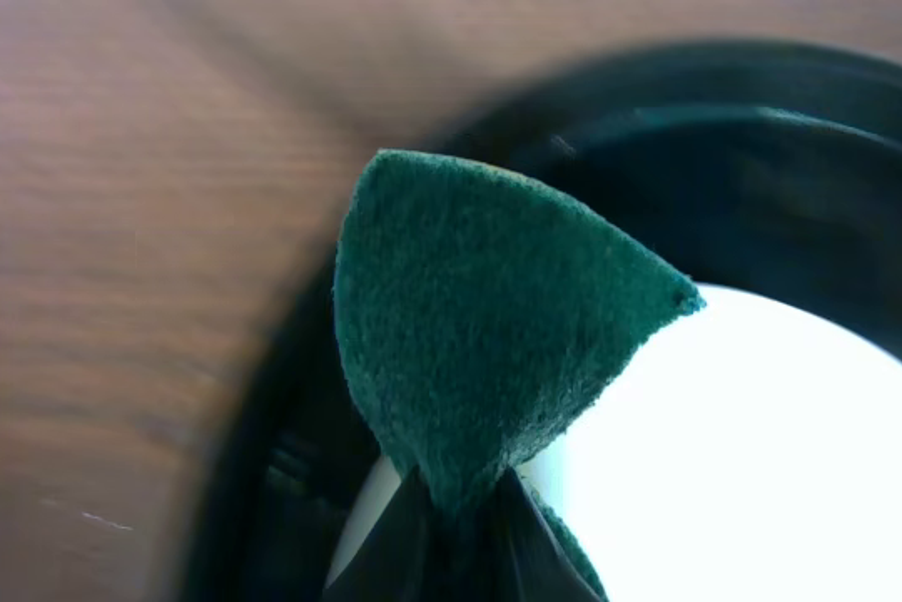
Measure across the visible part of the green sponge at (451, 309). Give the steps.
Actual size ≈ 4.9 cm
Edges: (354, 398), (573, 199)
Apparent size = √((573 − 354)² + (398 − 199)²) = 296 px
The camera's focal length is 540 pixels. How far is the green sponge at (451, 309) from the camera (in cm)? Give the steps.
Distance = focal length × actual size / apparent size = 540 × 4.9 / 296 = 8.9 cm
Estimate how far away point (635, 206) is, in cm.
17.9
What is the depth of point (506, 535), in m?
0.07
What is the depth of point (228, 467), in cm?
13.7
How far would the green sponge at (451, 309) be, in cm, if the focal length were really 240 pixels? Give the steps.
Distance = focal length × actual size / apparent size = 240 × 4.9 / 296 = 4.0 cm
